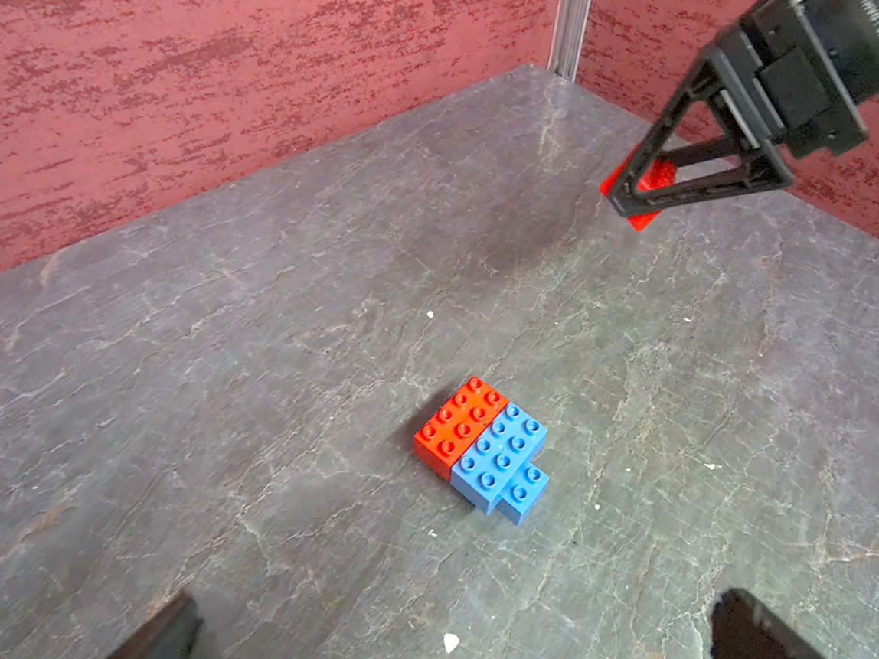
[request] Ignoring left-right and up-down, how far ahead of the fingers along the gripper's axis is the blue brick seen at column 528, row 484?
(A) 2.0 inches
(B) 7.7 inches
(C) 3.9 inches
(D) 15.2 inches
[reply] (B)
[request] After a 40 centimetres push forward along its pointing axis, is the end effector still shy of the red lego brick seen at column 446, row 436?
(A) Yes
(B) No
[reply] (B)
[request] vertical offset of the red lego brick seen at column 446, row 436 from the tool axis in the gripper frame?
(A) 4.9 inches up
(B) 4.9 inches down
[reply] (B)
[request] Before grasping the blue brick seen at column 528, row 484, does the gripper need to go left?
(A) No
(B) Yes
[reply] (A)
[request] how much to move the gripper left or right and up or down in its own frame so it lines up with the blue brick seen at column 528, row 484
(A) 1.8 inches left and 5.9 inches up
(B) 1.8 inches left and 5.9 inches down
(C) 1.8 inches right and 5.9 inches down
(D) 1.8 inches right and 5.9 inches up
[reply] (C)
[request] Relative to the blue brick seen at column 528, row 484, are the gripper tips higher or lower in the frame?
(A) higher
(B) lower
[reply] (B)
